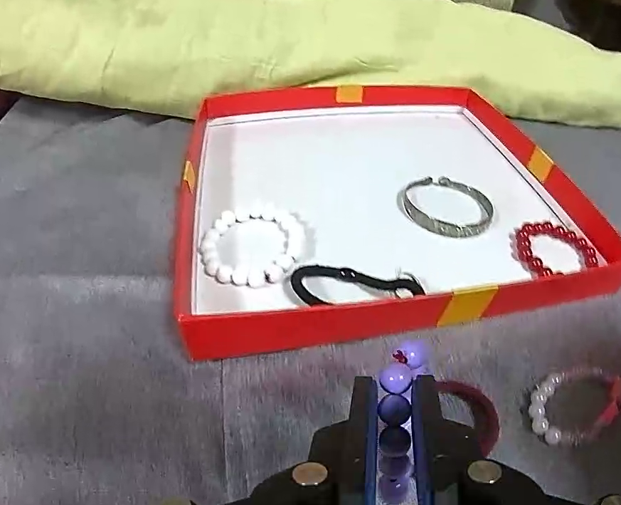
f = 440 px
[request] Is the camera closer to the point at (x=171, y=312) than to the point at (x=181, y=420)?
[reply] No
[request] depth of the point at (x=457, y=427)
Answer in millimetres.
[reply] 90 millimeters
[request] Is it the point at (x=477, y=142) or the point at (x=597, y=347) that's closer to the camera?
[reply] The point at (x=597, y=347)
[request] How long would a straight line from the point at (x=181, y=420) to the point at (x=171, y=312) be (millimetres)?
[reply] 67 millimeters
[request] What's the depth of the point at (x=204, y=478) in this frame (millimetres)?
[reply] 158 millimeters
[request] Let me know whether the point at (x=51, y=350) is farther from the camera than 300 millimeters.
[reply] No
